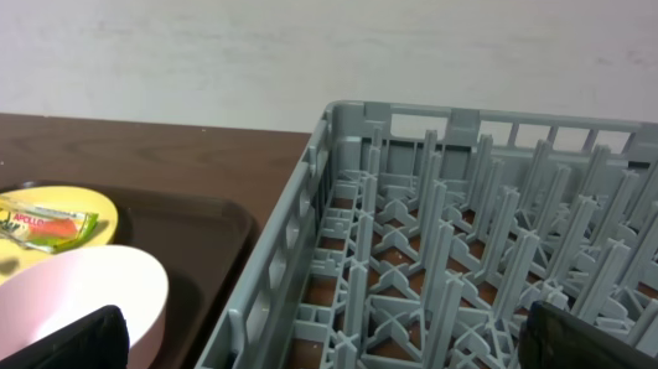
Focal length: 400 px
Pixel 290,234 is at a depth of 29.0cm.
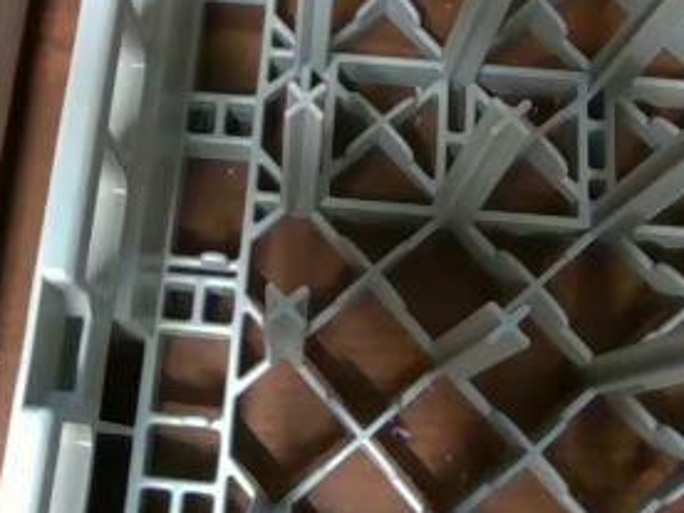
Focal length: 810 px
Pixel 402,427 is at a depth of 27.4cm.
